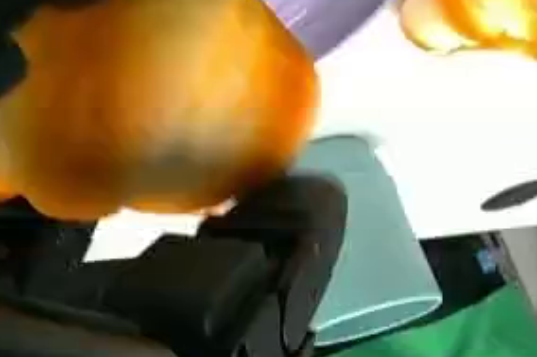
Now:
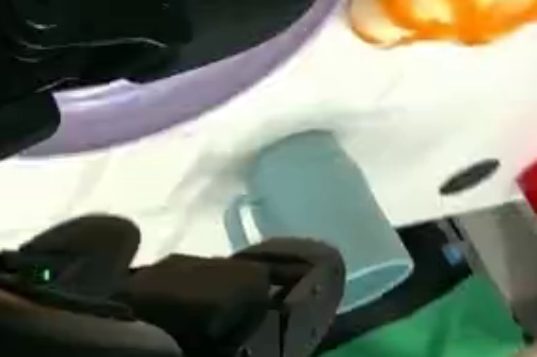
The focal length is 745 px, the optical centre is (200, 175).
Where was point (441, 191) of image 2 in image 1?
[483, 207]
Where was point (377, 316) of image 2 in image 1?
hidden
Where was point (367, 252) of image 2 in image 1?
[394, 280]
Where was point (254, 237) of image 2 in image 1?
hidden
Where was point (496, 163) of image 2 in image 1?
out of view
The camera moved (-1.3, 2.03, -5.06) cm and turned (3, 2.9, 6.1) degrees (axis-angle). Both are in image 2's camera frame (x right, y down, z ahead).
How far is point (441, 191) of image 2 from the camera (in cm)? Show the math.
In image 1: (483, 207)
Lens distortion: small
Corrected for the turn = (483, 207) rotated by (-3, -2.9, -6.1) degrees = (445, 217)
Disparity in y = 217 - 191 = 26 px
Pixels from centre = 217 - 175 = 42 px
Depth = (focal length · move down - pixels from centre · move ahead) / disparity = (745 · 2.03 - 42 · (-5.06)) / 26 = (1512.35 - (-212.52)) / 26 = 1724.87 / 26 = 66.3 cm
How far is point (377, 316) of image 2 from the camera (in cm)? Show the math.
In image 1: hidden, so can't triangulate
Depth by eye ≈ 106.5 cm
